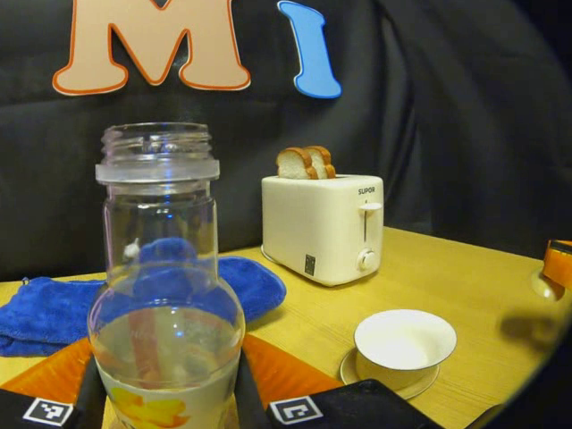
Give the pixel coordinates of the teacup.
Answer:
[405, 345]

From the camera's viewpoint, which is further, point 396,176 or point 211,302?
point 396,176

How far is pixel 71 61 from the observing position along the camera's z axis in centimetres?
28.0

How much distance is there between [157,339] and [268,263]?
0.402 m

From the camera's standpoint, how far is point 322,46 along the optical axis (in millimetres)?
589

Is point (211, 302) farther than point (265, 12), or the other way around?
point (265, 12)

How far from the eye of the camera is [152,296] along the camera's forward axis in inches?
3.13

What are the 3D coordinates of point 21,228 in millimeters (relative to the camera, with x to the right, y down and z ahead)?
(-390, 28, 294)

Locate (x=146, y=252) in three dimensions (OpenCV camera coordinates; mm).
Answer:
(-42, 14, 78)

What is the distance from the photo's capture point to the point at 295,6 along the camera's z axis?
1.761ft

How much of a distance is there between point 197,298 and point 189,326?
1.1 centimetres

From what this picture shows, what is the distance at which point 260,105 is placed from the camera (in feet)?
1.664

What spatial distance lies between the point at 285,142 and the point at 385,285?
1.145ft

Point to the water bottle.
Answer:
(164,300)

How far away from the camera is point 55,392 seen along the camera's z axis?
55mm

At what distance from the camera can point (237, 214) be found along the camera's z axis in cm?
51.1

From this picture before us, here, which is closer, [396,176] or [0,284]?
[0,284]

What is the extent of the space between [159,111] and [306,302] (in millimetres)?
385

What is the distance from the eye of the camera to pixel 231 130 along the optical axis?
1.574 ft
